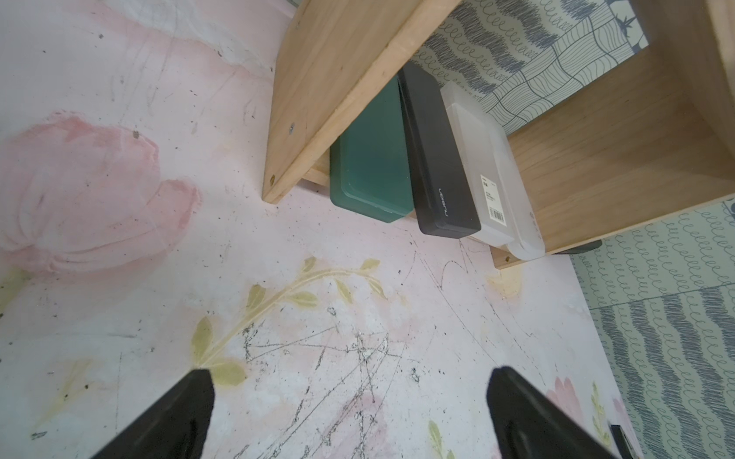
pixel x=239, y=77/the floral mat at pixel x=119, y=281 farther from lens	Pixel x=239, y=77
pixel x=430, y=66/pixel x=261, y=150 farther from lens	Pixel x=430, y=66
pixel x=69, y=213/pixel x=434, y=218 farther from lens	Pixel x=434, y=218
